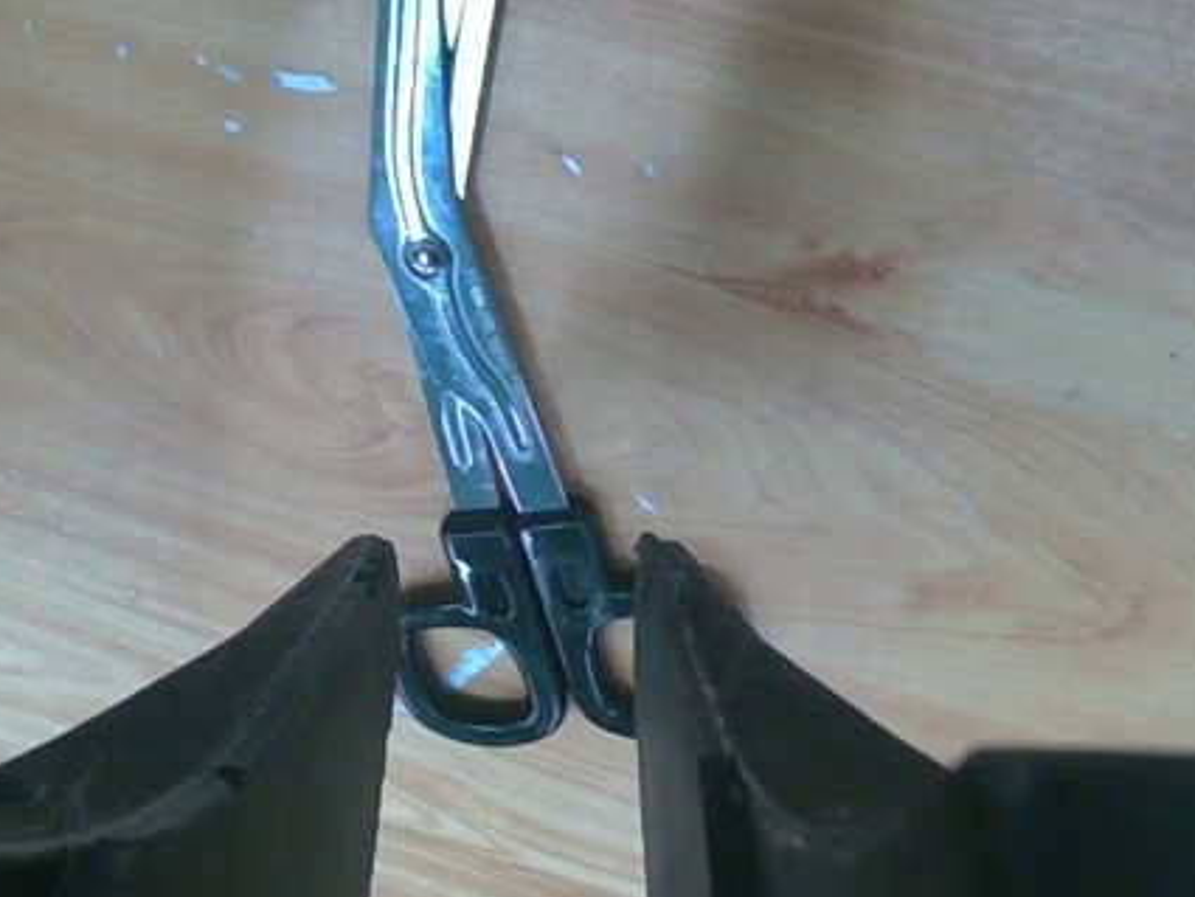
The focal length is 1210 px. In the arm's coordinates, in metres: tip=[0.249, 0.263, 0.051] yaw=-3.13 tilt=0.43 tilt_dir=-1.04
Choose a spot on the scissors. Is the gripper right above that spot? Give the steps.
Scissors: at (541, 591)
Where the gripper would land: (568, 417)
Gap right in the image ≈ -0.003 m
Gap up in the image ≈ -0.031 m
Image right, in the arm's axes = (cos(yaw), sin(yaw)) = (cos(-3.13), sin(-3.13)) = (-1.000, -0.012)
Image up, in the arm's axes = (-sin(yaw), cos(yaw)) = (0.012, -1.000)
Move = gap right × image right + gap up × image up = -0.003 × (-1.000, -0.012) + (-0.031) × (0.012, -1.000) = (0.003, 0.031) m
New position = tip + move = (0.249, 0.263) + (0.003, 0.031) = (0.252, 0.294) m
Length of the move = √(0.003² + 0.031²) = 0.031 m
Lined up (within 0.02 m)? 0.031 ≥ 0.02, so no
